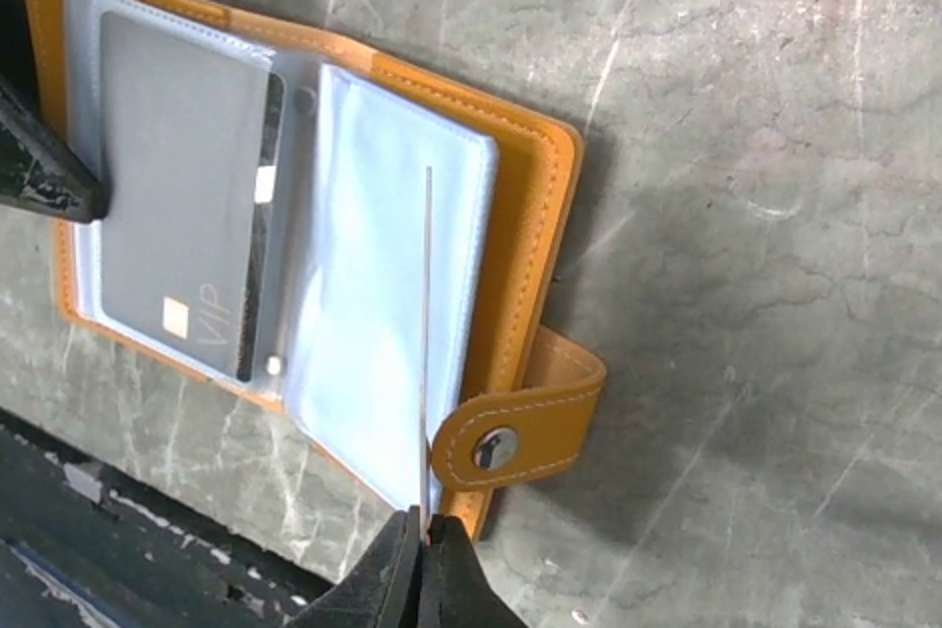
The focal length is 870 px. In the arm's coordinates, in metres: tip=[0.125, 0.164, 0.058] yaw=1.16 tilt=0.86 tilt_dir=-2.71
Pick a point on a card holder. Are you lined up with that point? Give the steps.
Card holder: pixel (511, 433)
Spot straight below the gripper: (527, 476)
Offset right in the image ~ -0.001 m
Offset up in the image ~ 0.009 m
Image right, in the arm's axes = (cos(yaw), sin(yaw)) = (cos(1.16), sin(1.16)) = (0.399, 0.917)
Image up, in the arm's axes = (-sin(yaw), cos(yaw)) = (-0.917, 0.399)
Move = offset right * image right + offset up * image up = -0.001 * (0.399, 0.917) + 0.009 * (-0.917, 0.399) = (-0.009, 0.003) m
New position = tip + move = (0.125, 0.164) + (-0.009, 0.003) = (0.116, 0.167) m
Length of the move = sqrt((-0.009)**2 + 0.003**2) = 0.009 m
Lined up (within 0.02 m)? 0.009 < 0.02, so yes
